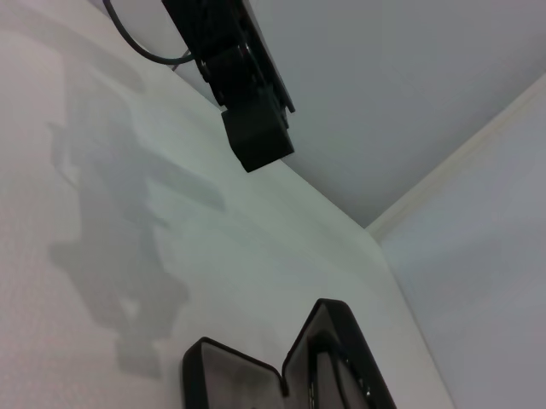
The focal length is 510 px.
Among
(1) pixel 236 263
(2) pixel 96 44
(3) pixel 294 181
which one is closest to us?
(1) pixel 236 263

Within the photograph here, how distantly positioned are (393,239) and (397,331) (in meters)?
0.186

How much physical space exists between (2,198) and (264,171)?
1.233ft

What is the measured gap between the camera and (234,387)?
276mm

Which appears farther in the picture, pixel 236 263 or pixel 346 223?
pixel 346 223

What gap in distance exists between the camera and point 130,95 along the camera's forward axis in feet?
1.587

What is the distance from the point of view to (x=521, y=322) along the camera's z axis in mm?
515

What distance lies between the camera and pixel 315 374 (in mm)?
270

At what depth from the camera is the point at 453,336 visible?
0.572 metres

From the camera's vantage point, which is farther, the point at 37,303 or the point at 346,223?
the point at 346,223

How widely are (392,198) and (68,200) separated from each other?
1.756ft

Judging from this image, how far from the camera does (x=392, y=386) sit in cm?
45.4

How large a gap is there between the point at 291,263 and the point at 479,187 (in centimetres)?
30.0

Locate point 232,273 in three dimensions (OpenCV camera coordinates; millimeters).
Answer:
(-35, 50, 390)

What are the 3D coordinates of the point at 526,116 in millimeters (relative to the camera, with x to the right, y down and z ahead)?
(307, -113, 647)

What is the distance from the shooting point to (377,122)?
686 millimetres

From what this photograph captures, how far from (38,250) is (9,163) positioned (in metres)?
0.064

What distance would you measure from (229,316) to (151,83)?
0.301 metres

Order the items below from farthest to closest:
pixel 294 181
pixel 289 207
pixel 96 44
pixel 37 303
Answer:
pixel 294 181
pixel 289 207
pixel 96 44
pixel 37 303

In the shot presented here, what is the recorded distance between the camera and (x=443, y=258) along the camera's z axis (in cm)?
64.1

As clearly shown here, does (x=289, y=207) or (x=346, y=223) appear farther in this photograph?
(x=346, y=223)

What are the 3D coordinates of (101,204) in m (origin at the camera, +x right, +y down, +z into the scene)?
(-0.112, -0.002, 0.328)

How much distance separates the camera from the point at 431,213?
696 mm
